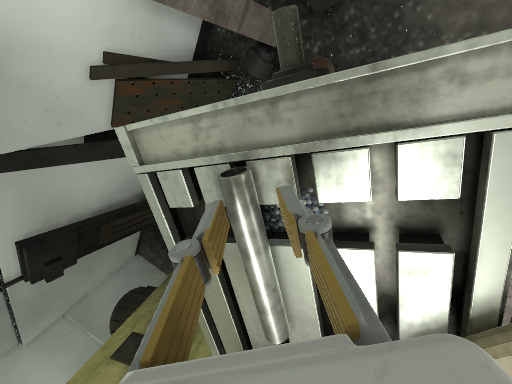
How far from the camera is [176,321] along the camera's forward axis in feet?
0.303

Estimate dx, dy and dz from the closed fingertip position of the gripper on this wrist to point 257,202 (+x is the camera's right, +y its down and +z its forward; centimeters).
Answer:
(0.4, -1.0, 3.4)

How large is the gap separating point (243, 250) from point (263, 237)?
0.070ft

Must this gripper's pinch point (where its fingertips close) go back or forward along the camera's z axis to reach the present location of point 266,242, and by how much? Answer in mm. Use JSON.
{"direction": "forward", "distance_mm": 47}

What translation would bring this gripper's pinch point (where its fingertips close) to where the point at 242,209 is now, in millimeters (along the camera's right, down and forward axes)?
(-9, -4, 26)

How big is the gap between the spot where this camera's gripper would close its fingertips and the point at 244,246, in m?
0.050

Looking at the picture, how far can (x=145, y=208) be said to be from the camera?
1.461 m

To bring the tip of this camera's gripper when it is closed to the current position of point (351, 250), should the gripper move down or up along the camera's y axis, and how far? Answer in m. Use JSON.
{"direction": "down", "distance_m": 0.032}

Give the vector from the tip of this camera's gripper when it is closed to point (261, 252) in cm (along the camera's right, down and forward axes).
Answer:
(0.7, 3.5, 4.3)

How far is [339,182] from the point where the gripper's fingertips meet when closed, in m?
0.073

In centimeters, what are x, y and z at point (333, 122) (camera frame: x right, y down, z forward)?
(5.7, -5.1, 17.7)

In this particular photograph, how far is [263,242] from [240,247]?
21mm

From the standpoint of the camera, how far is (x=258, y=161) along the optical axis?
0.669 ft

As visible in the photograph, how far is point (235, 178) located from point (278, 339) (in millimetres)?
182

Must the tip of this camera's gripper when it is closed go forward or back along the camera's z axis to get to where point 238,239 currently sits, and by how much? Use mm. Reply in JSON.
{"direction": "forward", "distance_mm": 41}

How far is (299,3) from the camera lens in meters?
0.974

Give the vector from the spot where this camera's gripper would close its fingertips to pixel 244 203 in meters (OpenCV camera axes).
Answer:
(-0.007, -0.009, 0.024)

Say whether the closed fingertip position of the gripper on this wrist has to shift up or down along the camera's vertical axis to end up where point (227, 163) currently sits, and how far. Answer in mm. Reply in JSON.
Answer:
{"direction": "up", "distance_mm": 44}

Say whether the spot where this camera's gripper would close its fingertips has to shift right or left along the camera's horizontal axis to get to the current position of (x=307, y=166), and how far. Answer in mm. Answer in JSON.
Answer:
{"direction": "right", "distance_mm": 49}

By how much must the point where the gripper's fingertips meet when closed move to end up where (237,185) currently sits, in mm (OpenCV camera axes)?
(-12, -24, 18)
